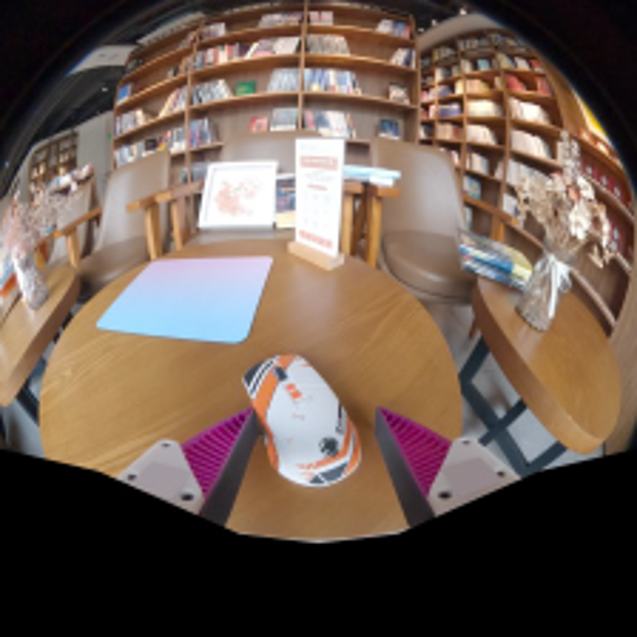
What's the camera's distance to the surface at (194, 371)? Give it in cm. 23.1 cm
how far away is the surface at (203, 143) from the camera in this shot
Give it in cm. 137.4 cm
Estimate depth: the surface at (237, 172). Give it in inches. 32.2 in
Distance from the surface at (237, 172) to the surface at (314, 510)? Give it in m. 1.031 m
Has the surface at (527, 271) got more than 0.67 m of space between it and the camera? No
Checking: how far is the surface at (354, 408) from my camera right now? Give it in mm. 212 mm
